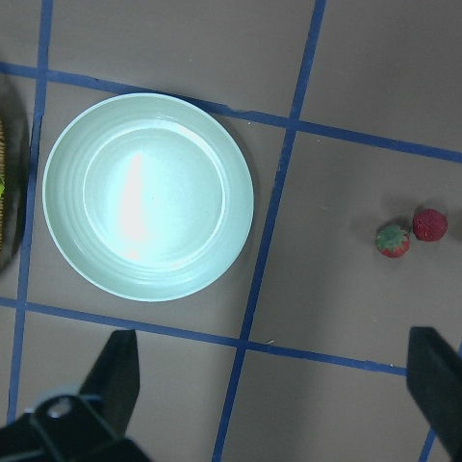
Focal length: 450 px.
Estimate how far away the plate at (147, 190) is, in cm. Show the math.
Actual size ≈ 19.5 cm
Opposite edges: (42, 197), (252, 197)
Size in the image = 252 − 42 = 210 px
Distance from the camera = focal length × actual size ÷ size in the image = 450 × 19.5 ÷ 210 = 41.8 cm
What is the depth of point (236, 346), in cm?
48.6
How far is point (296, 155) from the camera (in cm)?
43.6
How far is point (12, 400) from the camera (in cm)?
50.1
